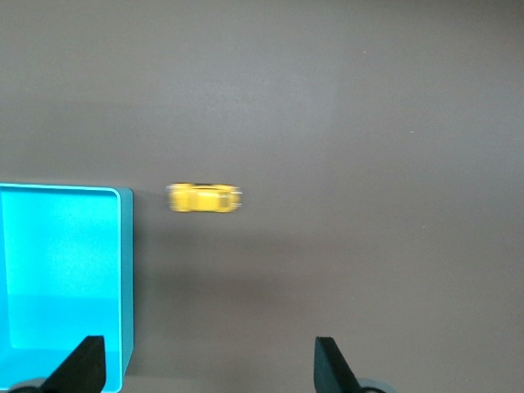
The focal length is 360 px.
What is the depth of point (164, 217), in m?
0.60
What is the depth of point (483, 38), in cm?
56.4
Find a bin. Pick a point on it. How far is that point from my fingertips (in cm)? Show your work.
Where the fingertips would meet: at (211, 344), depth: about 16.4 cm
Bin: at (125, 260), depth: about 54.5 cm
Ahead = object depth - fingertip depth = 54.5 - 16.4 = 38.1 cm
Right of the fingertips: about -15.7 cm
Down from the fingertips: about 1.5 cm
Distance = sqrt(ahead^2 + right^2 + down^2) = sqrt(38.1^2 + (-15.7)^2 + 1.5^2) = 41.2 cm
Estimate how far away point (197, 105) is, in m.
0.57
